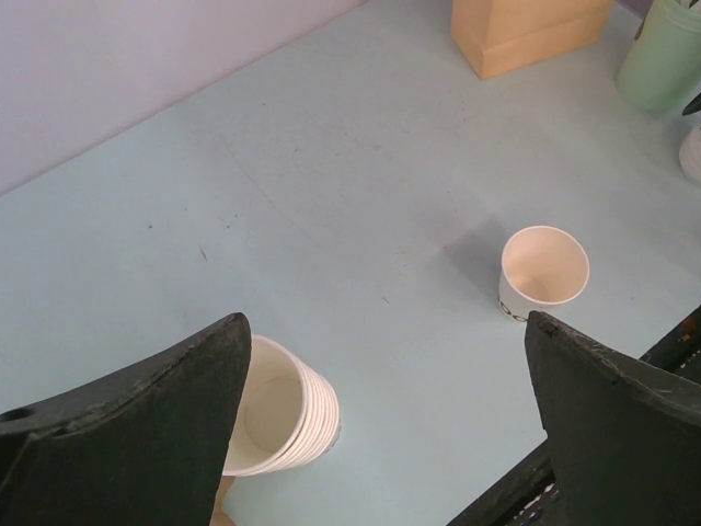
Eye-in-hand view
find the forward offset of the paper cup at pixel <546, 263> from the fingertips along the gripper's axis About 26.3 cm, forward only.
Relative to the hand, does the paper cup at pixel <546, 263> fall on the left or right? For the paper cup at pixel <546, 263>, it's right.
